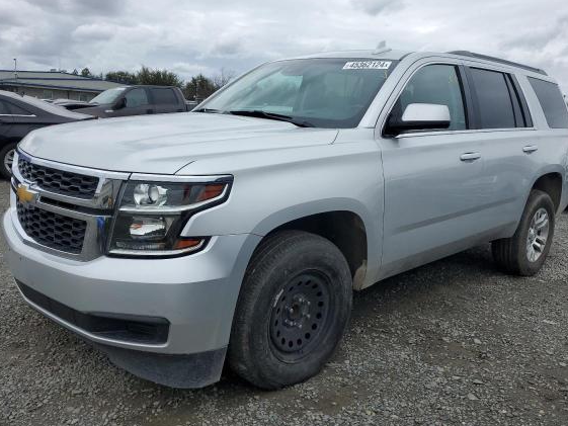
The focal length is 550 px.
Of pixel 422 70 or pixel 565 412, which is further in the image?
pixel 422 70

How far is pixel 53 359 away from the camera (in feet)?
10.1

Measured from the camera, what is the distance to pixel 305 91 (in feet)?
12.0

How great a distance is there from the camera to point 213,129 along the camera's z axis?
3.02 m

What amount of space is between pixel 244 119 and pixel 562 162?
3291 mm

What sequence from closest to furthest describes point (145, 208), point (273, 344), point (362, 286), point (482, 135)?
point (145, 208) → point (273, 344) → point (362, 286) → point (482, 135)

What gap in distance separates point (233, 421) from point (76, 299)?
36.1 inches

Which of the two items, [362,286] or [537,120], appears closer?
[362,286]

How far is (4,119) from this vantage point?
28.0ft

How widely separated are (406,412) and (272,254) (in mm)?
1038

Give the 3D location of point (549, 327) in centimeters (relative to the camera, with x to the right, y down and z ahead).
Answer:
(188, 81, 390)

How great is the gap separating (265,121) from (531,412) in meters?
2.13

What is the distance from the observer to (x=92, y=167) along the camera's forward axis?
2.38 m

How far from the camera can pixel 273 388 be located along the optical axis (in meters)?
2.79

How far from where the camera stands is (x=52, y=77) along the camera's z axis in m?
65.6

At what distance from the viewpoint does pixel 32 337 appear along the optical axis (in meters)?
3.31

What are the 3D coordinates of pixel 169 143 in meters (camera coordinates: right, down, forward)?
(-0.53, -0.33, 2.55)

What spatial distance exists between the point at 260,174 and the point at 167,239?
513 millimetres

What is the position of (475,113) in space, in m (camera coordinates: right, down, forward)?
(1.44, -0.74, 4.10)

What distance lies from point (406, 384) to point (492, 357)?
0.72 meters

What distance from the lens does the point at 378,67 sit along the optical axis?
3532 millimetres

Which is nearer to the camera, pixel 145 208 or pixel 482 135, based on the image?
pixel 145 208

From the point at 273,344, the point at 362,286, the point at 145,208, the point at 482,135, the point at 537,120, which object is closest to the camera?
the point at 145,208
